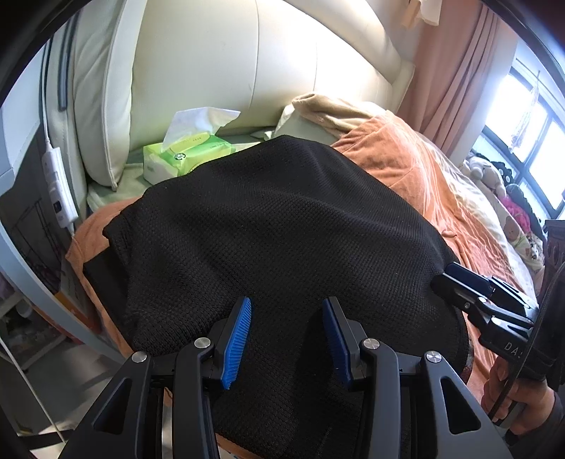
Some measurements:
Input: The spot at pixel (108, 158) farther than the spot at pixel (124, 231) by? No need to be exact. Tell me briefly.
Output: My estimate is 9 cm.
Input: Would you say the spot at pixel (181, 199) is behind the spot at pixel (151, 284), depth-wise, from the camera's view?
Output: Yes
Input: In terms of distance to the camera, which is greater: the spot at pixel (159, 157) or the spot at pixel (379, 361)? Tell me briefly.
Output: It would be the spot at pixel (159, 157).
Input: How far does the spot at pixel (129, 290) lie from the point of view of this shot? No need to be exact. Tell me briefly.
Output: About 9 cm.
